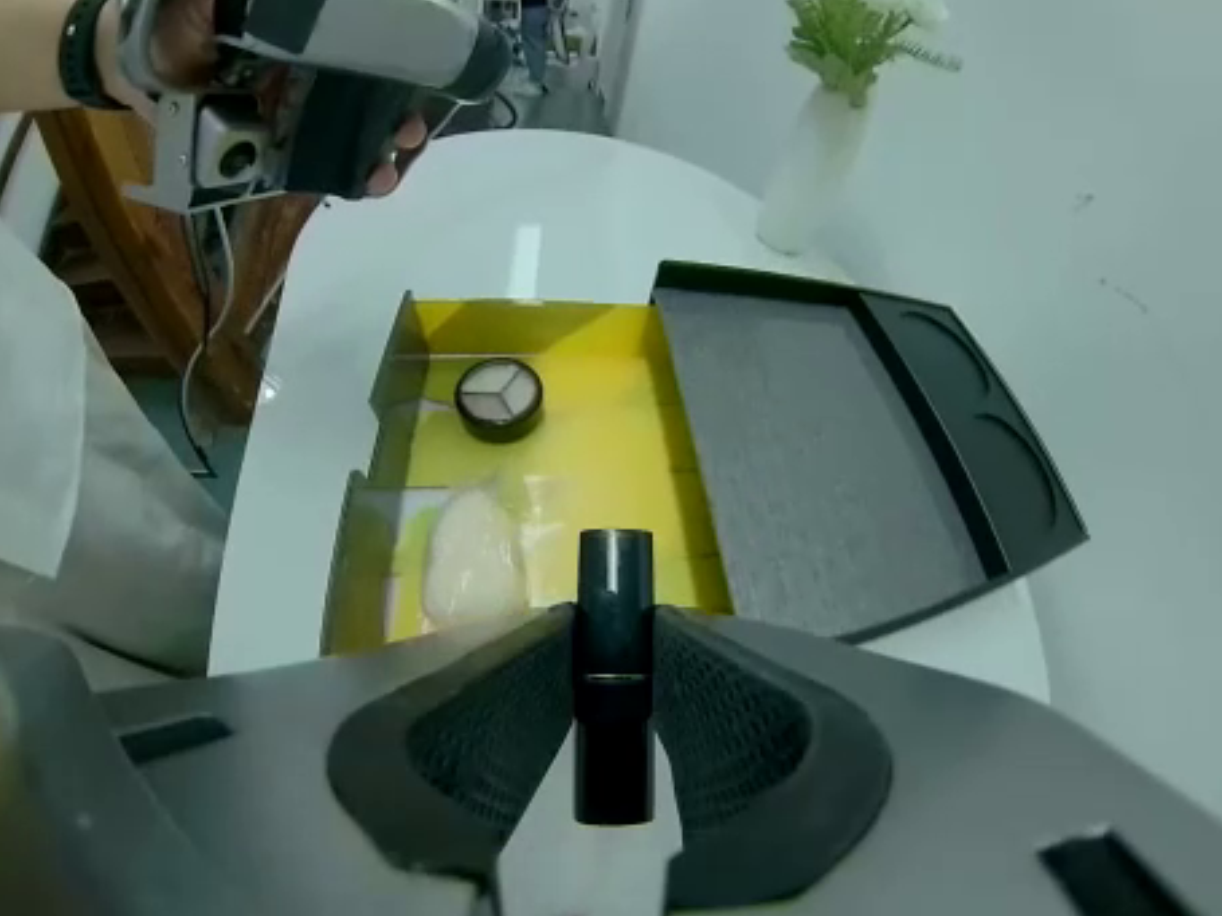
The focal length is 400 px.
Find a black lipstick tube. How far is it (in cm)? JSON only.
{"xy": [611, 646], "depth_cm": 10.6}
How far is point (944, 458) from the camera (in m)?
0.184
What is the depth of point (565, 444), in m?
0.227
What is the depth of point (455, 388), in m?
0.217
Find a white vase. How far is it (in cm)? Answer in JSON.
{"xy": [817, 178], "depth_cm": 34.0}
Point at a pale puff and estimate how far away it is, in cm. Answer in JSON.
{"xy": [468, 554], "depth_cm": 14.3}
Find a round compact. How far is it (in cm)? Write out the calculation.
Pixel: (495, 398)
Edges: (455, 400), (541, 400)
Apparent span = 541 − 455 = 86 px
True span ≈ 4.8 cm
Distance = focal length × true span ÷ apparent span = 400 × 4.8 ÷ 86 = 22.3 cm
